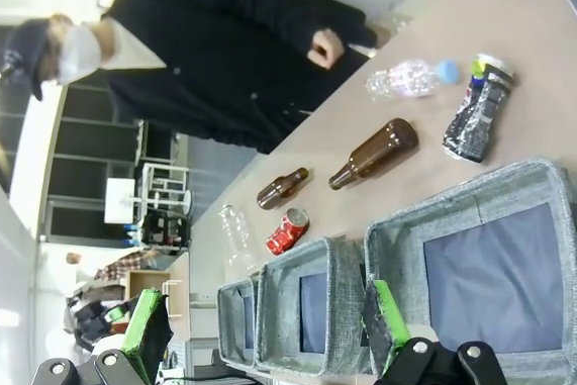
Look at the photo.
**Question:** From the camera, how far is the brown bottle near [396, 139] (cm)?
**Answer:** 49.7 centimetres

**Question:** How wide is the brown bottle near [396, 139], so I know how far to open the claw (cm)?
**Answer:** 4.9 centimetres

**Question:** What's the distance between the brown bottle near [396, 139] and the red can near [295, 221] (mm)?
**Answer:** 336 millimetres

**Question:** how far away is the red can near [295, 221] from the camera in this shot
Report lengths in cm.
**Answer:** 78.5 centimetres

